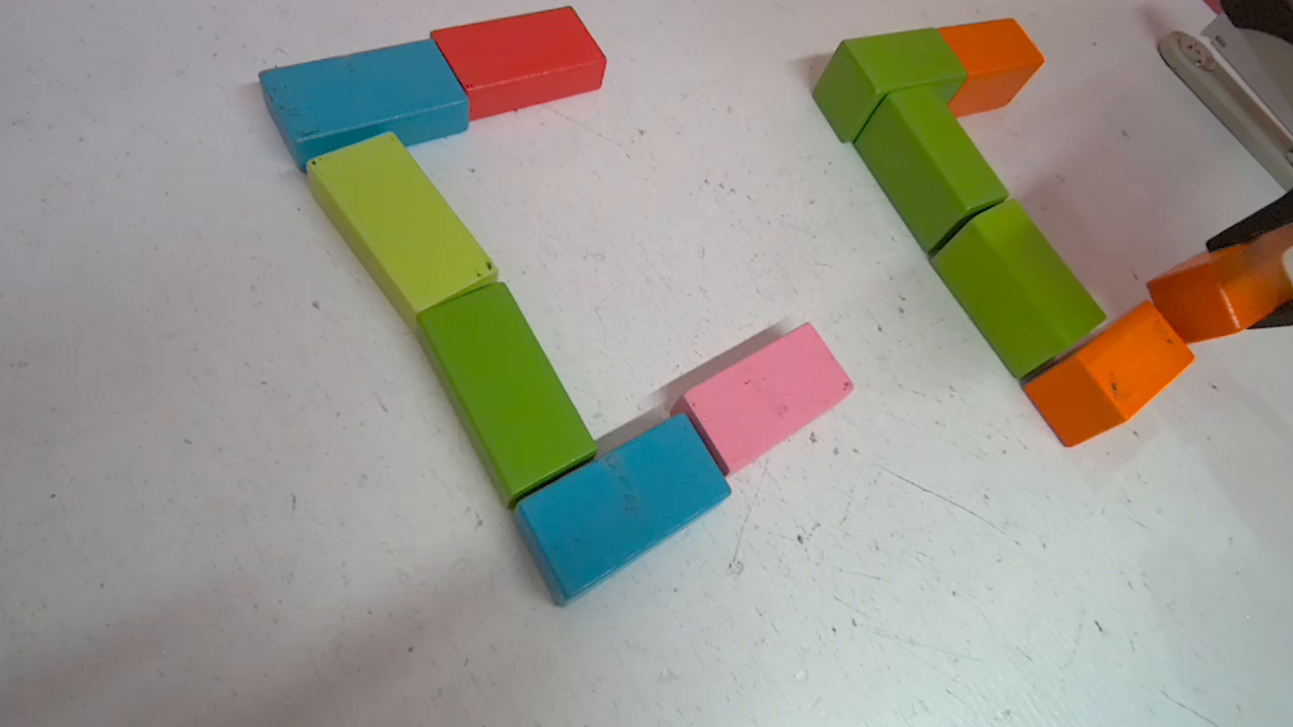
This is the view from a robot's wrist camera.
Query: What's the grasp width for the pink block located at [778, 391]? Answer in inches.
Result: I'd estimate 1.1 in.
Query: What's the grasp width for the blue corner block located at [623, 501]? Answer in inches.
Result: I'd estimate 1.1 in.
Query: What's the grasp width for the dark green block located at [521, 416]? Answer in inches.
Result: I'd estimate 1.2 in.
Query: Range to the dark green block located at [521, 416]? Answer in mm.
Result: Looks like 200 mm.
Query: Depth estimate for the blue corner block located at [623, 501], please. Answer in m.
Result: It's roughly 0.198 m from the lens.
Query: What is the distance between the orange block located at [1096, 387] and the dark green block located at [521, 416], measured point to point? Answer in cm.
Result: 21.6 cm or so.
